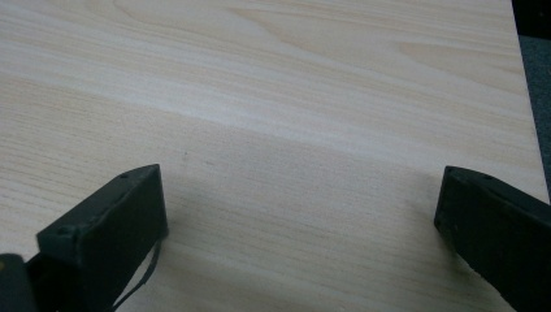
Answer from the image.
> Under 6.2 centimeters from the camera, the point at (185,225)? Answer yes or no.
No
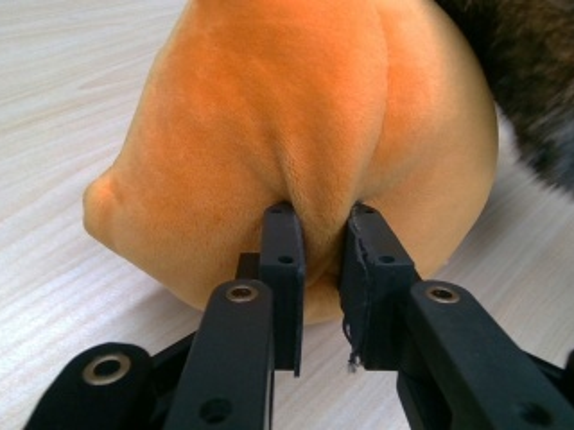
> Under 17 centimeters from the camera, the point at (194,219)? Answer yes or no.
Yes
